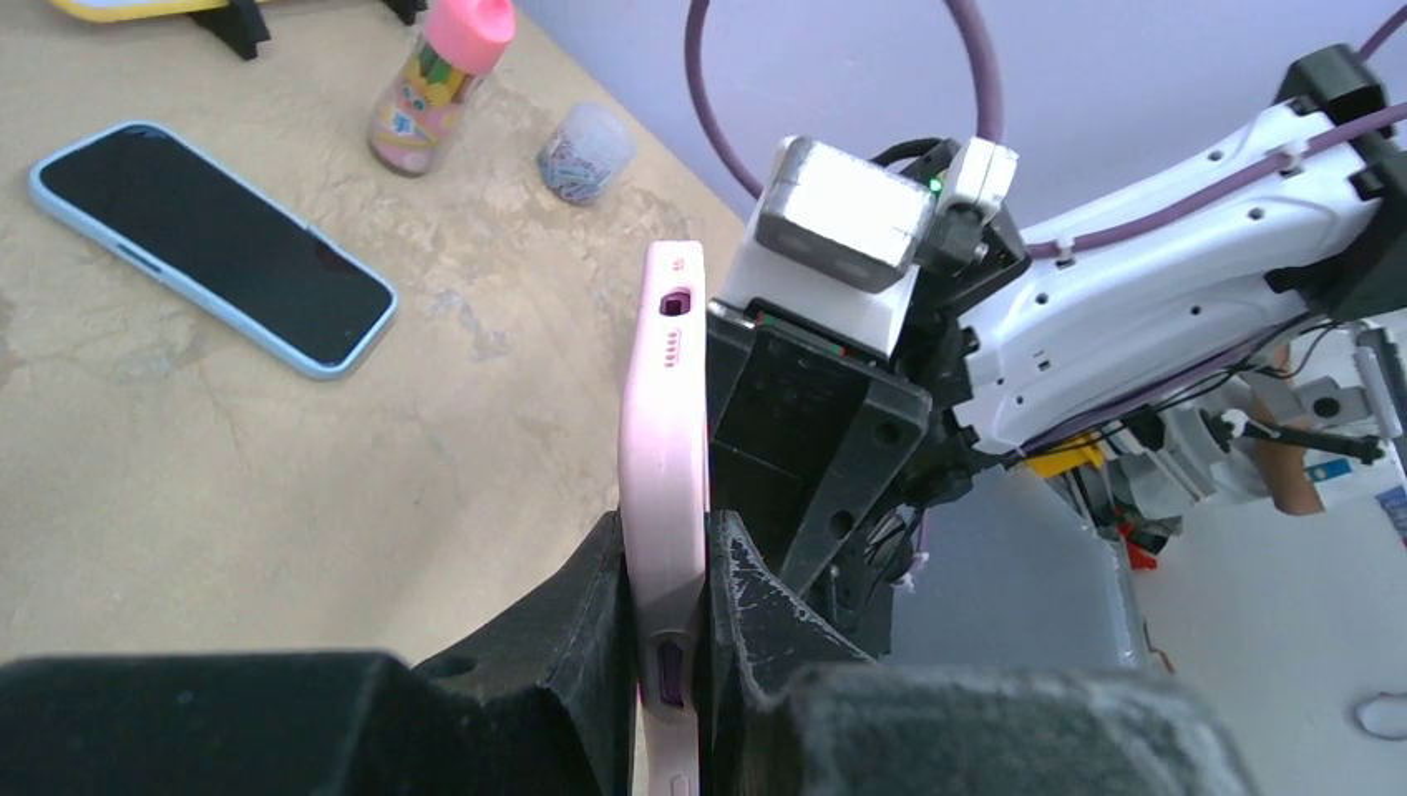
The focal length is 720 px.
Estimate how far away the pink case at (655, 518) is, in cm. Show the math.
Physical span ≈ 1.2 cm
Edge pixels: (621, 519), (704, 518)
Span in the image = √((704 − 621)² + (519 − 518)²) = 83 px
Distance = focal length × physical span ÷ span in the image = 720 × 1.2 ÷ 83 = 10.4 cm
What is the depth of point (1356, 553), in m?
2.37
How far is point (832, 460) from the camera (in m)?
0.22
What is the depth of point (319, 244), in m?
0.39
